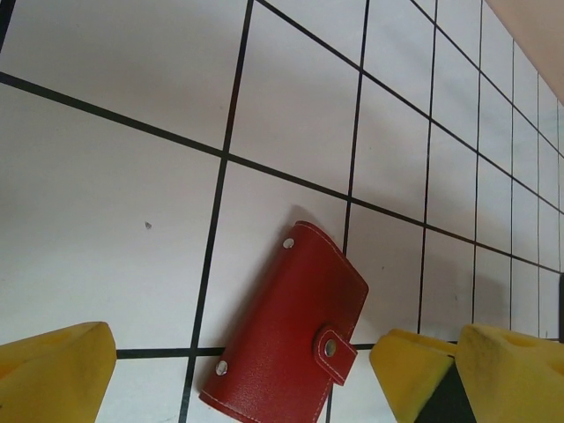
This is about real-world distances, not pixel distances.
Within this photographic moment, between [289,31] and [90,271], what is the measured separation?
18.0 cm

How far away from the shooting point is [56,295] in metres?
0.135

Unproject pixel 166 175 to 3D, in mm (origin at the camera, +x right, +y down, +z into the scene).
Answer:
(-54, -18, 165)

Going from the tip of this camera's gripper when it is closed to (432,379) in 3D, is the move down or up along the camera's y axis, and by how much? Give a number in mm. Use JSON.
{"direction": "down", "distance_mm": 30}

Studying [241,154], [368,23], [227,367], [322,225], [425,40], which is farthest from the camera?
[425,40]

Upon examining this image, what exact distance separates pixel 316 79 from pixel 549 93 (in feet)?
1.780

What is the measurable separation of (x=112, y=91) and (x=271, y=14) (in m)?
0.113

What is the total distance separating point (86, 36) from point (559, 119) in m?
0.719

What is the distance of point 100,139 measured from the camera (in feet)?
0.485

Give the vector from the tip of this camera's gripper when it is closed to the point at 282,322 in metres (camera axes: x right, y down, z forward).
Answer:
(0.000, 0.023, 0.088)

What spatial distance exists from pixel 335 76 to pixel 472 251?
23.9 centimetres

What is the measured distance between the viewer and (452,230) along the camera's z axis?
1.096 ft

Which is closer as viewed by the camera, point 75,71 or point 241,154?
point 75,71

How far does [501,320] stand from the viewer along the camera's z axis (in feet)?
1.287

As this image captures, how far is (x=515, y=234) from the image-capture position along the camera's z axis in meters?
0.433

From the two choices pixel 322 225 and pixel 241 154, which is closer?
pixel 241 154

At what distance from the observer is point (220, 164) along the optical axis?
0.183 m

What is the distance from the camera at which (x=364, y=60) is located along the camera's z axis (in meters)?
0.265

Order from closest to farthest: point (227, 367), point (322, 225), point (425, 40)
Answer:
1. point (227, 367)
2. point (322, 225)
3. point (425, 40)

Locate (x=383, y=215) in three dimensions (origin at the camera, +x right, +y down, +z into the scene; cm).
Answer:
(8.0, 0.1, 26.8)

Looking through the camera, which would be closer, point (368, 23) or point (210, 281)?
point (210, 281)

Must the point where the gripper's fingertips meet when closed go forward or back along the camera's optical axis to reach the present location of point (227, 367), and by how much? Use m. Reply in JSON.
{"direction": "forward", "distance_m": 0.073}

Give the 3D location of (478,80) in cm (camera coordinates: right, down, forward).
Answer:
(22.6, -15.2, 39.4)

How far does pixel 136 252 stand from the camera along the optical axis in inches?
6.07

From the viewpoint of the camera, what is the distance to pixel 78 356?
79 millimetres

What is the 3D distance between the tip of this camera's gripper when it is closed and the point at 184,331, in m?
0.089

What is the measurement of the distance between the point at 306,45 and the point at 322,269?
0.476 feet
